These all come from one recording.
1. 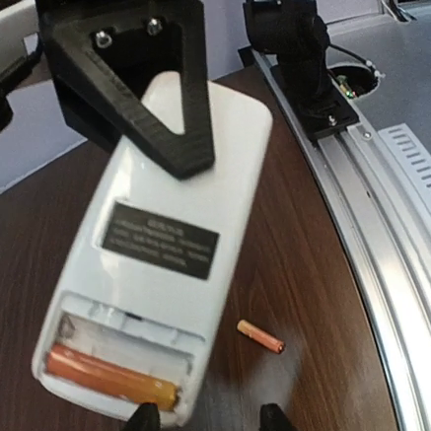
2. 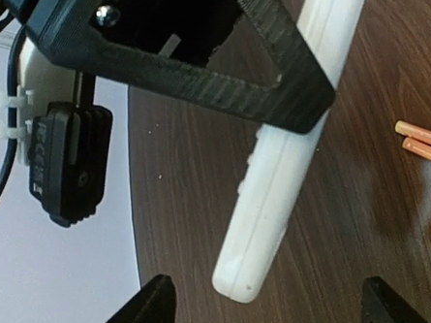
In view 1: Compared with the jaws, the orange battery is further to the left in the image.
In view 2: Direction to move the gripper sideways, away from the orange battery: left.
